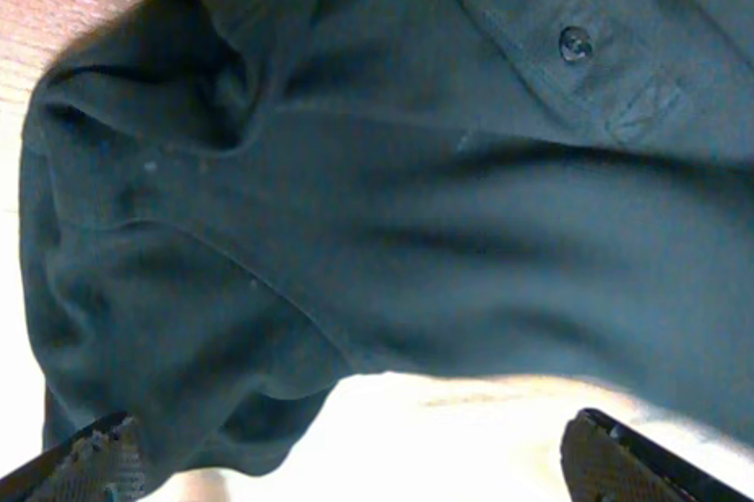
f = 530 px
Question: How far forward until the jaws are level with the cloth @ 441,166?
A) 12.9 centimetres B) 20.9 centimetres C) 33.9 centimetres D) 55.1 centimetres
Answer: A

Question: Does the extended centerline of the gripper come within 2 centimetres of the cloth @ 441,166?
A) No B) Yes
Answer: A

